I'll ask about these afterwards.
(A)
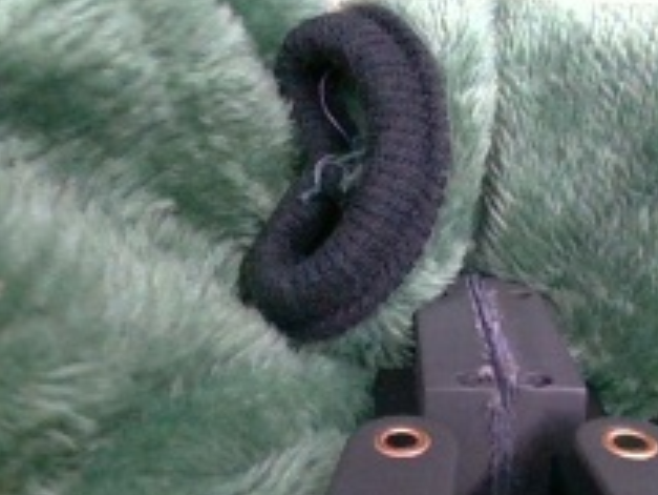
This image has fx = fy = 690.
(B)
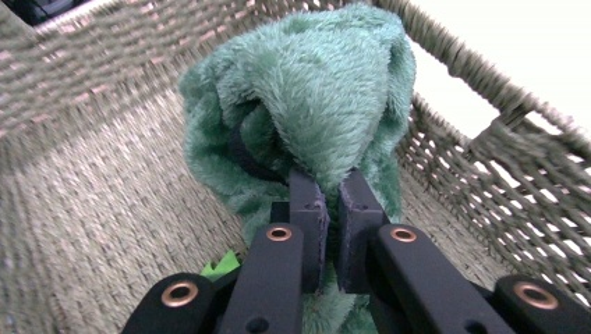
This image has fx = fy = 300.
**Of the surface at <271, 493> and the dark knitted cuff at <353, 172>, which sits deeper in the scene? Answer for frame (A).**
The dark knitted cuff at <353, 172> lies farther out.

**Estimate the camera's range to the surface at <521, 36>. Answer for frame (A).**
Approximately 10 cm.

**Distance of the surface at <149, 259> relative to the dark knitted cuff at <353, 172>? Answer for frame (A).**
Just about 3 cm.

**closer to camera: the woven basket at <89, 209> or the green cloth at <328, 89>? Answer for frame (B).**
The green cloth is in front.

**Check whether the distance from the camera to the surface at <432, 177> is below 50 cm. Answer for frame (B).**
yes

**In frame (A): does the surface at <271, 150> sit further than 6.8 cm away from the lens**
yes

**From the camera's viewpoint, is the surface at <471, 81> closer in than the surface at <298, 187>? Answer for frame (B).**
no

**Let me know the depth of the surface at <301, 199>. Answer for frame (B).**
I'd estimate 8 cm.

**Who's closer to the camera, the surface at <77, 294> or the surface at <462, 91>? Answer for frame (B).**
The surface at <77, 294> is nearer.

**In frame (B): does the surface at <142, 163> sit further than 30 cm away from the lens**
no

